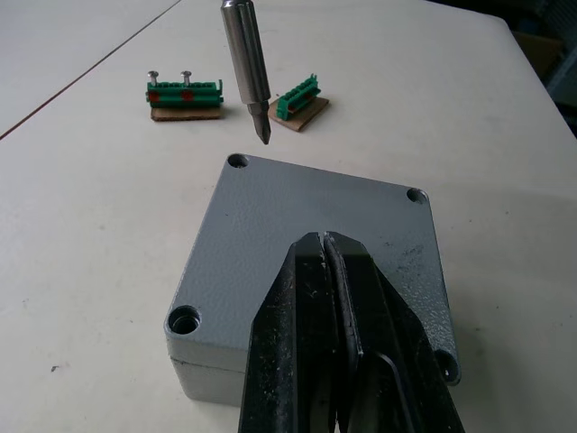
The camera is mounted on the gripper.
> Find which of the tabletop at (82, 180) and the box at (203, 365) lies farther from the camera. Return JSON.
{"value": "tabletop"}
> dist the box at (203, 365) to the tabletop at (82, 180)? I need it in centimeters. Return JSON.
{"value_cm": 13.6}
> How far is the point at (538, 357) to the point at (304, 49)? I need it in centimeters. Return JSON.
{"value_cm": 29.5}
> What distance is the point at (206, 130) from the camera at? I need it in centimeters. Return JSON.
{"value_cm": 23.1}
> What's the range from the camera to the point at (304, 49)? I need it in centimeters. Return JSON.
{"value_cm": 32.9}
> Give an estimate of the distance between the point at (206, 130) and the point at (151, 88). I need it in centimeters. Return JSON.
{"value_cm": 4.2}
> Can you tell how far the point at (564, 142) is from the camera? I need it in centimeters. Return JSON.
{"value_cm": 29.2}
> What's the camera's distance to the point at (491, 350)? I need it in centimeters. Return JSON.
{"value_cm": 15.8}
